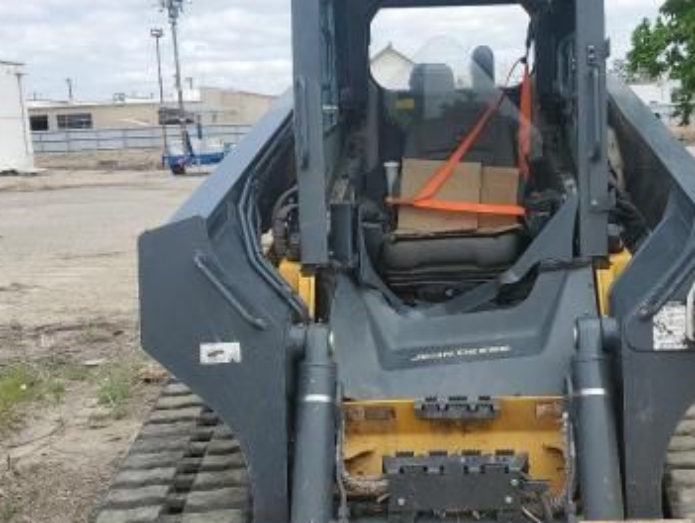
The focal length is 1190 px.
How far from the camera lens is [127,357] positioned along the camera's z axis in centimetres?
887

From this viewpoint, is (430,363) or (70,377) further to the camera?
(70,377)

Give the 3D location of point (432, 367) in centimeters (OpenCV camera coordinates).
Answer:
(30, 37, 419)

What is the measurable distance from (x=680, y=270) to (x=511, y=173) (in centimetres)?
163

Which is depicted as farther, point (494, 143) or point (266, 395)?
point (494, 143)

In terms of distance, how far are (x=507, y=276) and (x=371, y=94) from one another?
1.35 m

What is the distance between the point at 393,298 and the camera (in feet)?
15.7

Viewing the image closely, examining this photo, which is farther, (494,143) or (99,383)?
(99,383)

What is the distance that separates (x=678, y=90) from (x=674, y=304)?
15.8 meters

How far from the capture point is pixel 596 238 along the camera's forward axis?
432 centimetres

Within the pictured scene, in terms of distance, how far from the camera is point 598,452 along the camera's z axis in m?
3.52

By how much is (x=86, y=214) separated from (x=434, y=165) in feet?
62.1

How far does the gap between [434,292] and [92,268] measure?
10030 mm

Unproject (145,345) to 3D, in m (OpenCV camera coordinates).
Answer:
(-0.59, 0.25, 3.56)

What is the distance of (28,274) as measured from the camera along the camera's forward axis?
14018 millimetres

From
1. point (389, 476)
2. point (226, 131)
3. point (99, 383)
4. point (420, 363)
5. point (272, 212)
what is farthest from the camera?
point (226, 131)

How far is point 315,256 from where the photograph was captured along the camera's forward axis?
4.38 meters

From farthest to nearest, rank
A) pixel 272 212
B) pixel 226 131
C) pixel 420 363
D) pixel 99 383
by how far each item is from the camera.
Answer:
pixel 226 131
pixel 99 383
pixel 272 212
pixel 420 363

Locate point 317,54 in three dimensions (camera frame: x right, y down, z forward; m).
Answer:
(-0.10, -0.72, 4.19)

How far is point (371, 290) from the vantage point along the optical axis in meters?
4.68

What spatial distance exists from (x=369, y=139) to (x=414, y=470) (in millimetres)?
2275

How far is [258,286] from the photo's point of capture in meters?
3.90

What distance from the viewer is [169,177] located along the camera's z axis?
1540 inches
